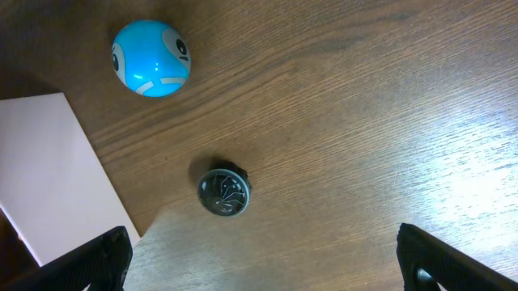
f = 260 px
The width across the blue ball works out to 2.3 inches.
